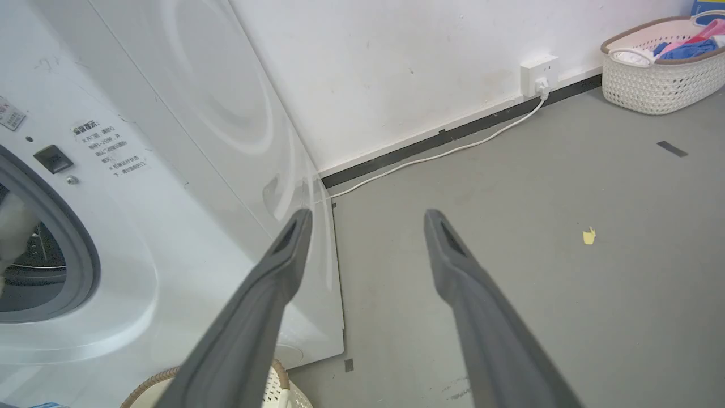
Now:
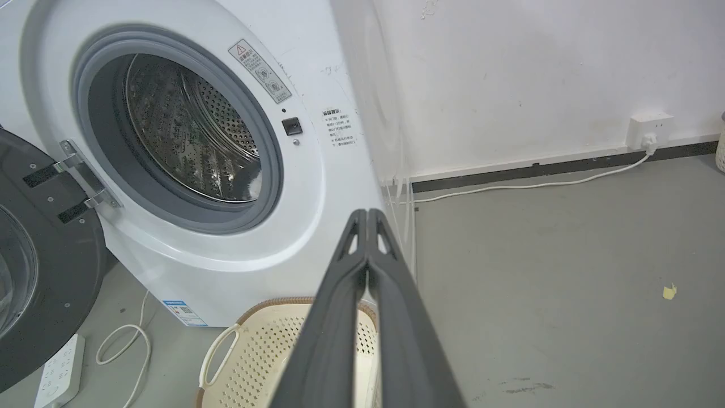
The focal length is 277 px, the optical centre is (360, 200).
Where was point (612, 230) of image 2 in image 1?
[524, 183]
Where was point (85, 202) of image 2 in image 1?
out of view
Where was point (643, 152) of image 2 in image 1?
[538, 97]
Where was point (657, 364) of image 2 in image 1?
[594, 319]
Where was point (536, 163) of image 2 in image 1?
[442, 130]
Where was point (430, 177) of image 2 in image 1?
[341, 167]
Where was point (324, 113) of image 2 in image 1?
[76, 131]
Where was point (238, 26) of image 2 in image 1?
out of view
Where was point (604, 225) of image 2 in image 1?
[516, 180]
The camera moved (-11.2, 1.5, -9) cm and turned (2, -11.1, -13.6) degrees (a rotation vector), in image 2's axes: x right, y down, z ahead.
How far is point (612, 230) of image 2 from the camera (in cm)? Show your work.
In image 1: (524, 183)
Lens distortion: too large to triangulate
Depth ≈ 66.4 cm
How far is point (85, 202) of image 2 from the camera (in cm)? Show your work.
In image 1: out of view, so can't triangulate
Depth ≈ 46.8 cm
